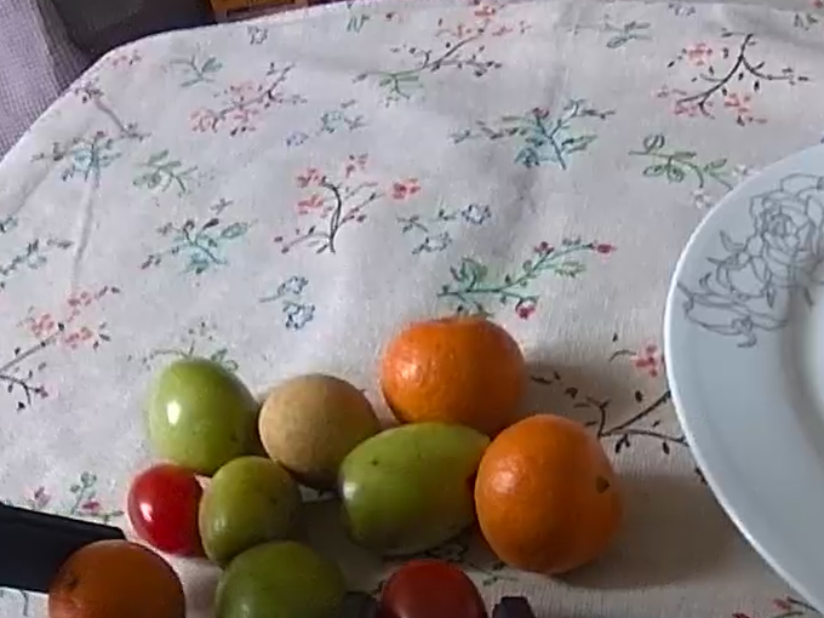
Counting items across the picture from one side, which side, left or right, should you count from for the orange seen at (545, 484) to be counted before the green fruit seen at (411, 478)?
Right

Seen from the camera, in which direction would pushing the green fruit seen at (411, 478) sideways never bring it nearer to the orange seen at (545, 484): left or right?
Left

